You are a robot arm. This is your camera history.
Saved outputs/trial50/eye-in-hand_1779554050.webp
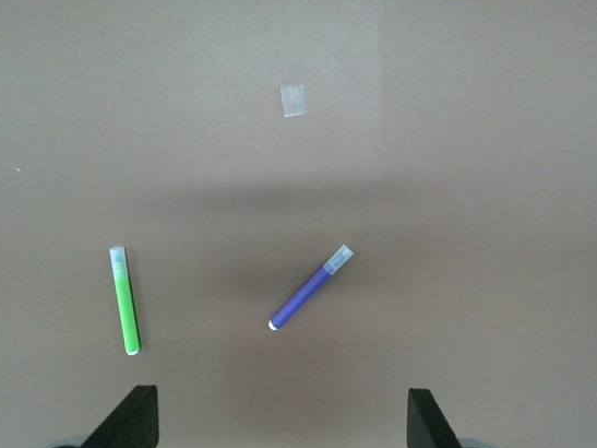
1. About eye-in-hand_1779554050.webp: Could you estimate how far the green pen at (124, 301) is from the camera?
The camera is 49.0 centimeters from the green pen at (124, 301).
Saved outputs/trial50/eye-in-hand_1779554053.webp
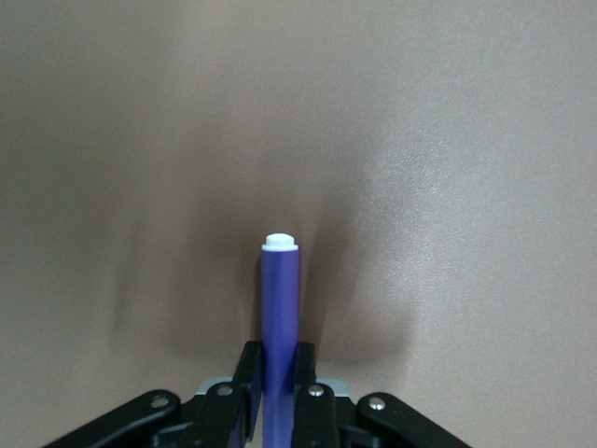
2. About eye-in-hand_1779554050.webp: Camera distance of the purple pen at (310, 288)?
48.6 centimeters from the camera.
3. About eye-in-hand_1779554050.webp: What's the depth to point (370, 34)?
Close to 42.9 centimeters.
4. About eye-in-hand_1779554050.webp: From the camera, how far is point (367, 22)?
I'd say 42.7 centimeters.
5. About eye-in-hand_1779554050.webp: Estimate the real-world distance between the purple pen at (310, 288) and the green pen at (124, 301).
About 21.5 centimeters apart.
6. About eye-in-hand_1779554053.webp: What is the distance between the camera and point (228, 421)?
Roughly 9.7 centimeters.
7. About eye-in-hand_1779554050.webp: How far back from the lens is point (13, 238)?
Looks like 47.9 centimeters.
